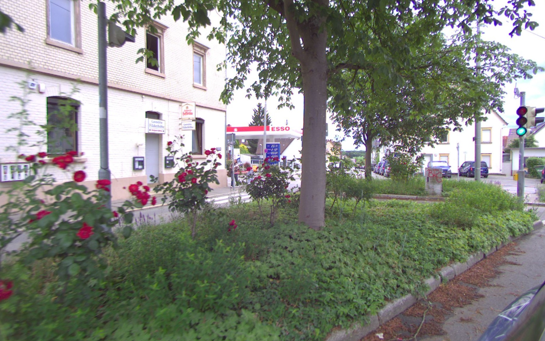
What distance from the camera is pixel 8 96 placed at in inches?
327

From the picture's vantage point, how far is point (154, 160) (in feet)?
44.7

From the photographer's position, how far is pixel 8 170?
8246mm

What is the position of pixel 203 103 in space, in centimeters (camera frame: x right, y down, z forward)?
(-364, -343, 1626)

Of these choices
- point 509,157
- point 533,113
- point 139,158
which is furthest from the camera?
point 509,157

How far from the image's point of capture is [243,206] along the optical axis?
718 cm

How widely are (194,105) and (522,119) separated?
12.0 m

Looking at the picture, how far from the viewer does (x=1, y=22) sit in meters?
1.38

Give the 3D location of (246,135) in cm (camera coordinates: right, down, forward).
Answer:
(-341, -438, 4032)

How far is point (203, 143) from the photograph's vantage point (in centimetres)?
1666

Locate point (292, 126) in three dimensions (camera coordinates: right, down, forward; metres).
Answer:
(2.35, -5.13, 37.35)

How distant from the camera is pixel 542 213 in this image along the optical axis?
9.02 metres

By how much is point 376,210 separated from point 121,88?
9.94m

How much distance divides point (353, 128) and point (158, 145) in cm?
941

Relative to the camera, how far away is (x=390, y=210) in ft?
23.8

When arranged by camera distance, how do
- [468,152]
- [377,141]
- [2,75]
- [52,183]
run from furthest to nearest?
[468,152] → [377,141] → [2,75] → [52,183]

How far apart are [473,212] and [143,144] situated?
1150 cm

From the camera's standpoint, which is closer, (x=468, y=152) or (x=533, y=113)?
(x=533, y=113)

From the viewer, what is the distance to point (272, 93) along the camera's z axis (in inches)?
301

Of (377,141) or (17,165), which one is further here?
(377,141)

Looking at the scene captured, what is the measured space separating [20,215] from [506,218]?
38.2 ft

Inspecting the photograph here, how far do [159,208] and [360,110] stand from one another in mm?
7113

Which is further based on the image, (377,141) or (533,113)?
(377,141)
